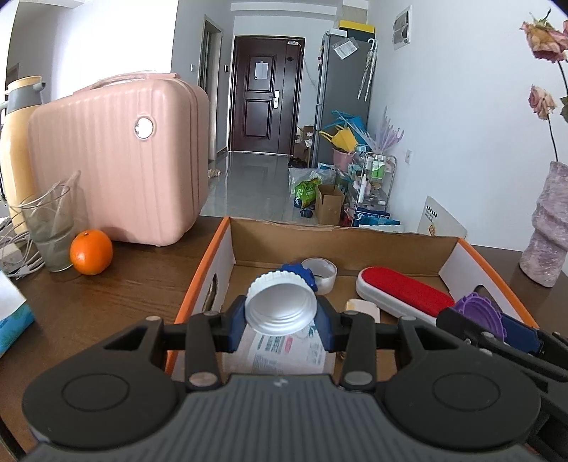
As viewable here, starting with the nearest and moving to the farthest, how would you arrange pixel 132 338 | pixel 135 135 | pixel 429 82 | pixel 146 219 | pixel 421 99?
1. pixel 132 338
2. pixel 135 135
3. pixel 146 219
4. pixel 429 82
5. pixel 421 99

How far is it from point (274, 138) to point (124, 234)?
447.6cm

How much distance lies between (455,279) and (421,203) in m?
1.246

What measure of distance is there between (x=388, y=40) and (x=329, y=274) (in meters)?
2.597

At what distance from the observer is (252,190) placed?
115.81 inches

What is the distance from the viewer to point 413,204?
1513 millimetres

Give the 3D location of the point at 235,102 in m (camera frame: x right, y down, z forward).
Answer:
(-0.818, -2.348, 4.175)

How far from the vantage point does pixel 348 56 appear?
228.9 centimetres

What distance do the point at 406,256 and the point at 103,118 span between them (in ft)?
1.467

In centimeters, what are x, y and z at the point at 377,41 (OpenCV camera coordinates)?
(102.0, -207.7, 213.2)

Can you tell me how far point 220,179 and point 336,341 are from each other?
10.812ft

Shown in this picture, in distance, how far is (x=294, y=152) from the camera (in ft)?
13.989

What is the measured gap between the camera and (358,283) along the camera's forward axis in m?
0.307

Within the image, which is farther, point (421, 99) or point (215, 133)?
point (215, 133)

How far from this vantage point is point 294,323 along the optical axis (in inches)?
5.77

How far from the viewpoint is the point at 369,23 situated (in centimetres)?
232.8

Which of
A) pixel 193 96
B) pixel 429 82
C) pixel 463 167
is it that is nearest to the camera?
pixel 193 96

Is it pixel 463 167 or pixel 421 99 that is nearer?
pixel 463 167

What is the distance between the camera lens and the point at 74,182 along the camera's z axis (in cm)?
29.2

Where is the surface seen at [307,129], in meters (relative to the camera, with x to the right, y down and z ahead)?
(0.386, -1.618, 3.766)

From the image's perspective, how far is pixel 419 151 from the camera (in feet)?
4.723

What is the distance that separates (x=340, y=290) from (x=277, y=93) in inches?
178.27

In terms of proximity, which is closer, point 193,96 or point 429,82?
point 193,96
